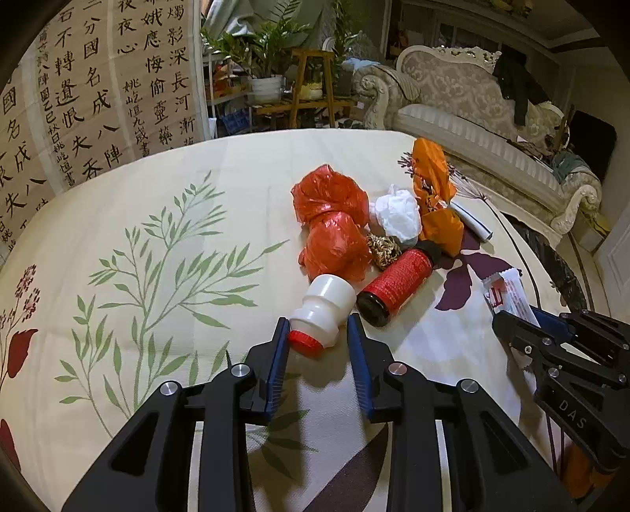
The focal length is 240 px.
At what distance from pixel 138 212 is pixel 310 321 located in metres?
0.215

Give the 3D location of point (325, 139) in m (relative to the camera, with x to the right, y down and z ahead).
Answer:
(0.011, -0.177, 0.310)

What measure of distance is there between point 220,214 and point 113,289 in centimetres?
11.1

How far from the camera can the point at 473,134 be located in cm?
107.9

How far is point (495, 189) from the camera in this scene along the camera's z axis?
117.5 cm

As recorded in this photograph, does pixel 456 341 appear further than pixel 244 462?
Yes

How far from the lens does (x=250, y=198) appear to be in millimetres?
208

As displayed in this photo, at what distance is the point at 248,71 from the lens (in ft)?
2.841

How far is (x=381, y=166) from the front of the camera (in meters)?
0.263

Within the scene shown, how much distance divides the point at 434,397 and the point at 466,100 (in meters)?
2.160

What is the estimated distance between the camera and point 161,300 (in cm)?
13.5

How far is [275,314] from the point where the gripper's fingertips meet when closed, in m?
0.026

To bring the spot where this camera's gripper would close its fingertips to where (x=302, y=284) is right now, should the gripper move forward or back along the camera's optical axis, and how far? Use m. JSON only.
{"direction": "forward", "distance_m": 0.021}

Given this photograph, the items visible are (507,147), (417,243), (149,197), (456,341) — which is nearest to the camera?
(456,341)

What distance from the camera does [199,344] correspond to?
4.70 inches

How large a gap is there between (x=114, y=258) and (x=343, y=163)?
0.257 m

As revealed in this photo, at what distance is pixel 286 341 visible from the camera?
0.102m

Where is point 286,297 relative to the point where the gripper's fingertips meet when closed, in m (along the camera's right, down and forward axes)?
(-0.019, -0.015, 0.014)

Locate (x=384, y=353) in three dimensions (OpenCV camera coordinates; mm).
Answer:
(26, 35, 89)

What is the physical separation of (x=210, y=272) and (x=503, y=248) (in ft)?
0.845

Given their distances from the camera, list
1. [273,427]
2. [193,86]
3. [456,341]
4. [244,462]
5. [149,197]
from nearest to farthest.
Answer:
[244,462]
[273,427]
[456,341]
[149,197]
[193,86]

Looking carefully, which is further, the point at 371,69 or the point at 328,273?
the point at 371,69

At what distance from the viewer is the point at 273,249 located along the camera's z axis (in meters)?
0.170

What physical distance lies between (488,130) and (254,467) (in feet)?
7.128

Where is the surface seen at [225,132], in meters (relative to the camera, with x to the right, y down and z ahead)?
(-0.516, -0.733, 1.126)

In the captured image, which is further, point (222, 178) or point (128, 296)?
point (222, 178)

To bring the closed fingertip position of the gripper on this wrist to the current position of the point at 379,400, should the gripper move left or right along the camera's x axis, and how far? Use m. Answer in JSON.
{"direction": "right", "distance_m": 0.019}
